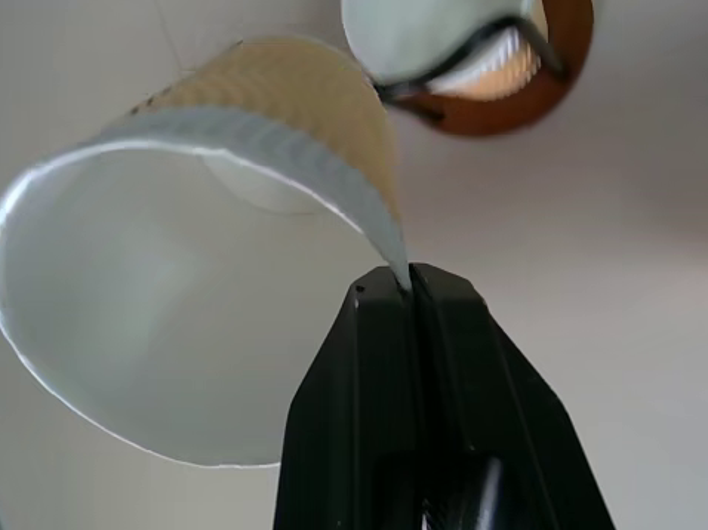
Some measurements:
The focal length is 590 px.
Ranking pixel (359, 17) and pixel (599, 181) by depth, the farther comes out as pixel (599, 181).
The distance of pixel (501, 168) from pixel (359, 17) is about eleven centimetres.
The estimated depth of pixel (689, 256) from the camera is twenty-seven centimetres.
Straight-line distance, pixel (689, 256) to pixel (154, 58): thirty-four centimetres.
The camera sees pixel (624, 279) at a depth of twenty-eight centimetres.
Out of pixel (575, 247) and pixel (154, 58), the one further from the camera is pixel (154, 58).
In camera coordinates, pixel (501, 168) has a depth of thirty centimetres.
